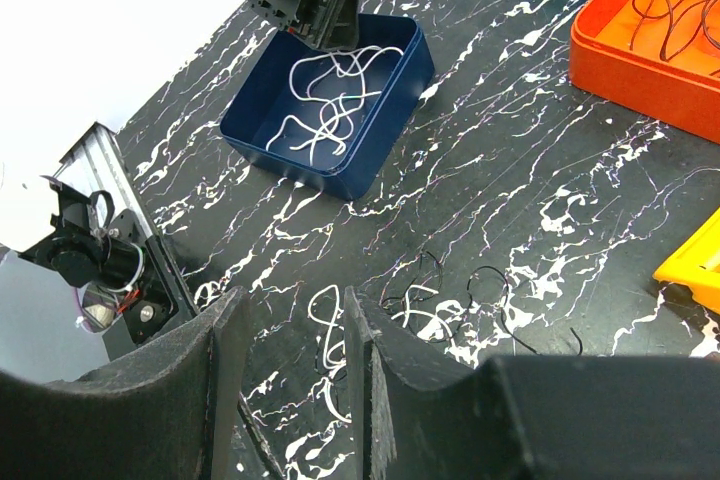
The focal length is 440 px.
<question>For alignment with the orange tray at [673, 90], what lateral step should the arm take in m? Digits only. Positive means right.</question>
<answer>+0.270</answer>
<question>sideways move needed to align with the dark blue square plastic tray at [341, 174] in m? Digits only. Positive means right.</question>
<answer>+0.034</answer>
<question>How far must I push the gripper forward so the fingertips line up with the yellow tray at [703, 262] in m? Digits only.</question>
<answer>0.076</answer>
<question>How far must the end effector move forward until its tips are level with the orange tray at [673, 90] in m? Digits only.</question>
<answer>0.201</answer>
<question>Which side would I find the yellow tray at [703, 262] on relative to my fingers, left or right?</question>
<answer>right</answer>
